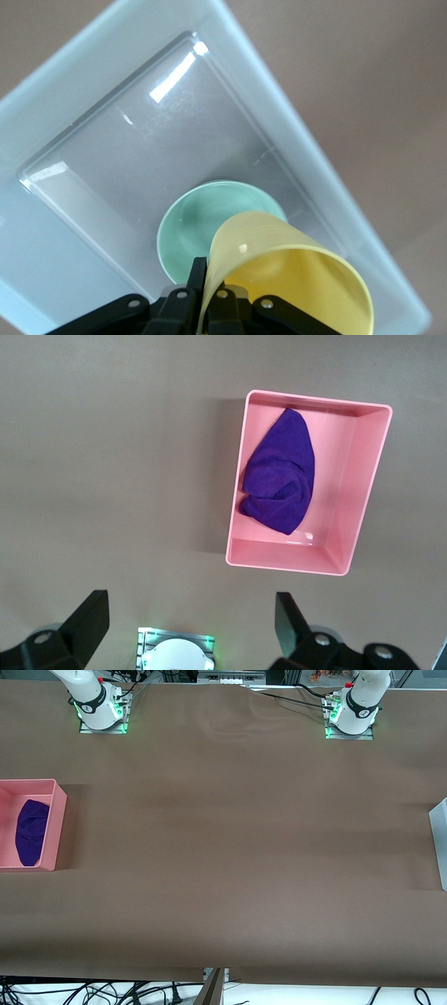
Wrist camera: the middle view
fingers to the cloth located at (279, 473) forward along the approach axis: 15.9 inches.
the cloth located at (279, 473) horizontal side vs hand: Right.
